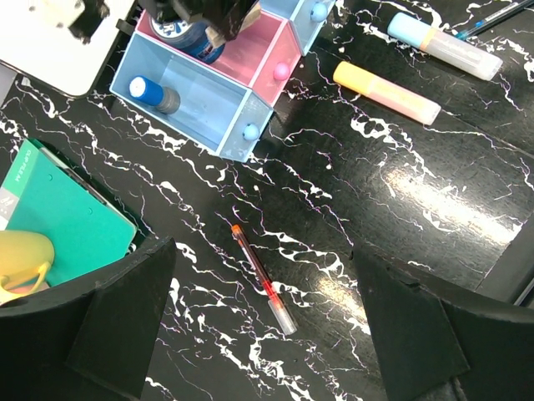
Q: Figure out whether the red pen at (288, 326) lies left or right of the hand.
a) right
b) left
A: a
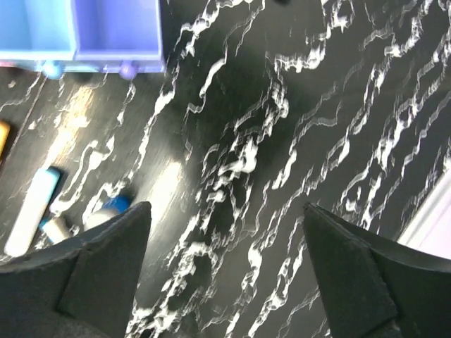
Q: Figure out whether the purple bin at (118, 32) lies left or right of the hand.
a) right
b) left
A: b
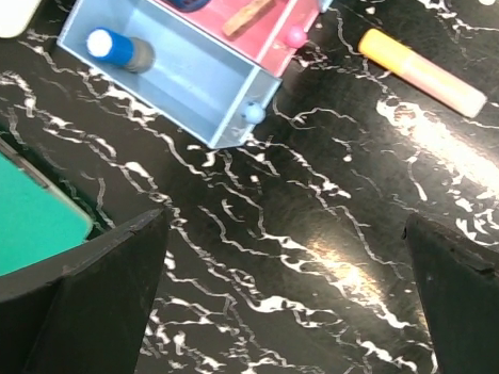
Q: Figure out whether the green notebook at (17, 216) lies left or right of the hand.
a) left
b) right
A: a
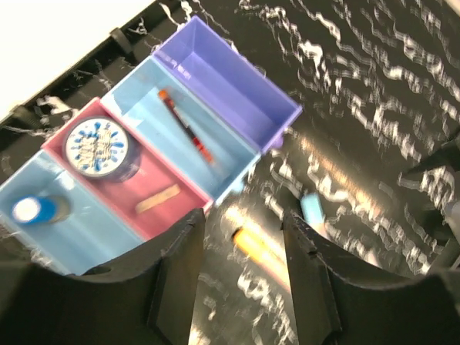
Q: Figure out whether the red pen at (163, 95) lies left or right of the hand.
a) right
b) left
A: b
